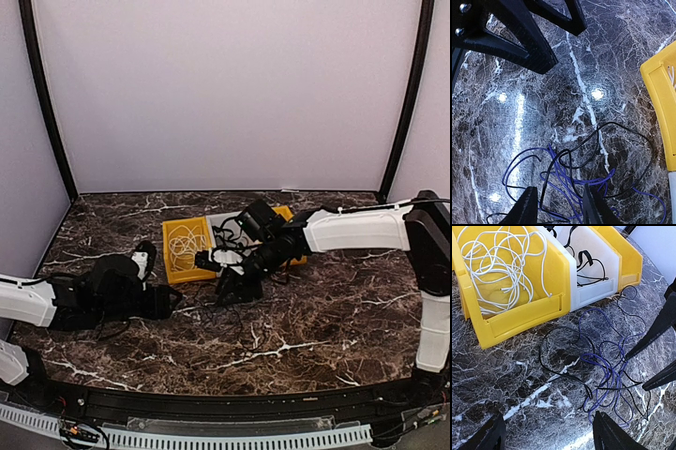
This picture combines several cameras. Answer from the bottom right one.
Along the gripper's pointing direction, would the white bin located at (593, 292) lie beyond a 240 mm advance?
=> No.
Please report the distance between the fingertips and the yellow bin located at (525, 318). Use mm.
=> 112 mm.
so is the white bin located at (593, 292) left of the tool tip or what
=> No.
